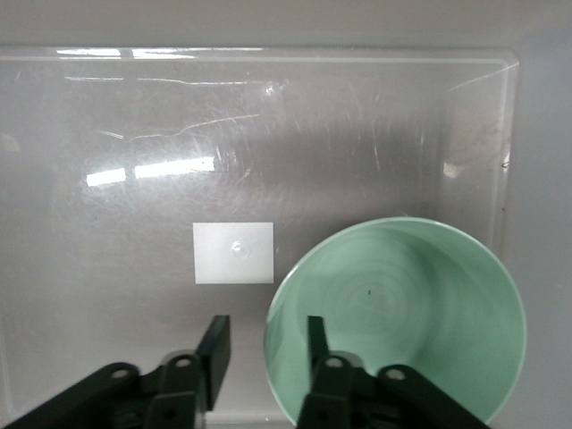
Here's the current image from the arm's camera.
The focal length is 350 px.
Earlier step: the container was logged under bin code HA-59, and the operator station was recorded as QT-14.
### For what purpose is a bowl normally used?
A bowl is normally used to hold or serve food.

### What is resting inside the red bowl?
The bowl is light green, not red, and it appears empty.

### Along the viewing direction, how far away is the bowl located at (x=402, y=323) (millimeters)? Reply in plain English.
Measured from the camera, the bowl located at (x=402, y=323) is 208 mm away.

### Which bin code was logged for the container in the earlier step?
The bin code was HA-59.

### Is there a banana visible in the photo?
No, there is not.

